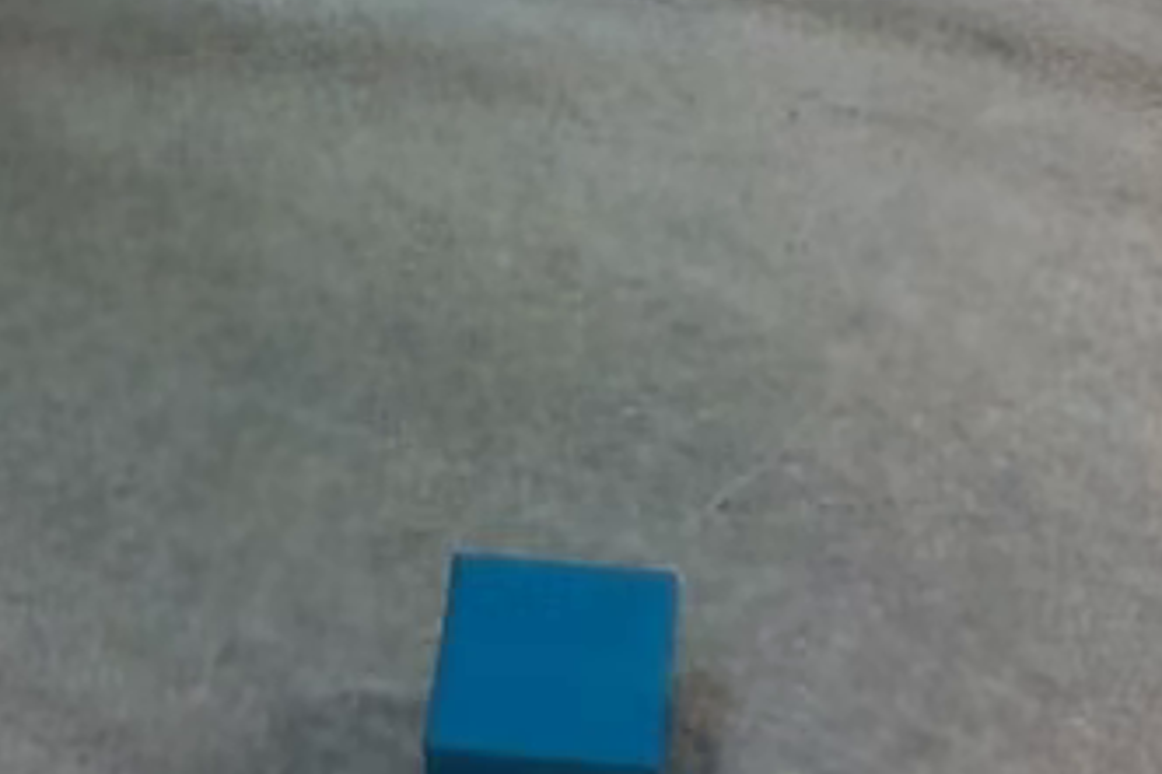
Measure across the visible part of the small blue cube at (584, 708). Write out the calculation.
True size ≈ 4.1 cm
Edges: (427, 694), (671, 717)
Size in the image = √((671 − 427)² + (717 − 694)²) = 245 px
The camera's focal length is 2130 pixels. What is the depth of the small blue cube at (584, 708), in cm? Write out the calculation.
Depth = focal length × true size / size in the image = 2130 × 4.1 / 245 = 35.6 cm
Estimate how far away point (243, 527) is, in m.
0.42
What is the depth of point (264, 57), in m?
0.52
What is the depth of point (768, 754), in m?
0.38
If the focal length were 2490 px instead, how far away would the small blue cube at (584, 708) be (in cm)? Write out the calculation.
Depth = focal length × true size / size in the image = 2490 × 4.1 / 245 = 41.7 cm
